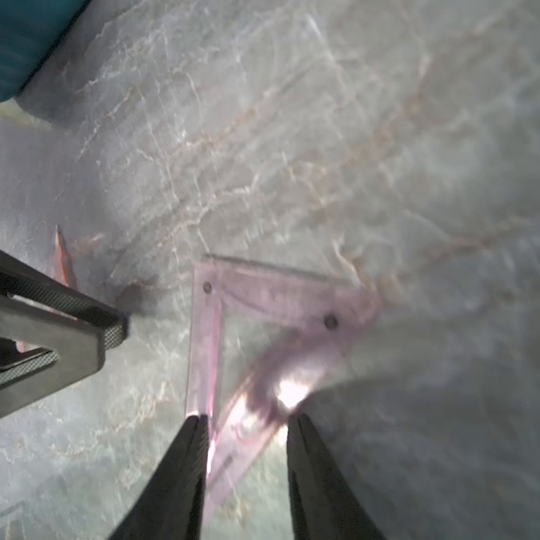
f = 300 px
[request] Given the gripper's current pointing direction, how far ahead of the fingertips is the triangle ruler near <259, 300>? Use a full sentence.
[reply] Counting only the direction the gripper points, the triangle ruler near <259, 300> is ahead of the jaw tips by 3 cm.
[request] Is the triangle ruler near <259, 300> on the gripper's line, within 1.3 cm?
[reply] no
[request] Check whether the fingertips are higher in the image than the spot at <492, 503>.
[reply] Yes.
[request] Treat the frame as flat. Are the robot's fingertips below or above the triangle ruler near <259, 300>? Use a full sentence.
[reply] In the frame, the robot's fingertips are below the triangle ruler near <259, 300>.
